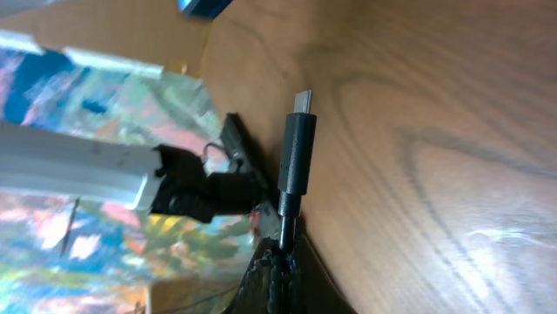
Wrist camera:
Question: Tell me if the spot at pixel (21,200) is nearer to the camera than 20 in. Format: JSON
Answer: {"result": false}

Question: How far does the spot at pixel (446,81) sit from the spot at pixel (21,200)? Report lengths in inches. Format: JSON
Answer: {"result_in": 46.4}

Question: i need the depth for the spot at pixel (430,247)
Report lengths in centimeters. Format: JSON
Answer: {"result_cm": 21.1}

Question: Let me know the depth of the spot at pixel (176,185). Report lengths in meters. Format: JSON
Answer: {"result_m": 0.323}

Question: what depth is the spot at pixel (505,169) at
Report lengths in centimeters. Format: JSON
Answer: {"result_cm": 17.4}

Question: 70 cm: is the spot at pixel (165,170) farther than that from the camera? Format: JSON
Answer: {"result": false}

